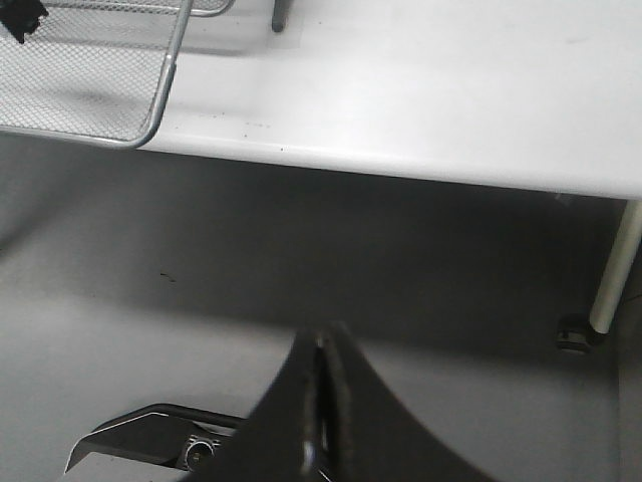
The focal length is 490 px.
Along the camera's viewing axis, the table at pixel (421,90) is 398 millimetres out.
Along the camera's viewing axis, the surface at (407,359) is 1056 millimetres out.
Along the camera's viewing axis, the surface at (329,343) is 101 millimetres out.
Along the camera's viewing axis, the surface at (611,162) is 366 millimetres out.
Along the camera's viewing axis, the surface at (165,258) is 1181 millimetres out.
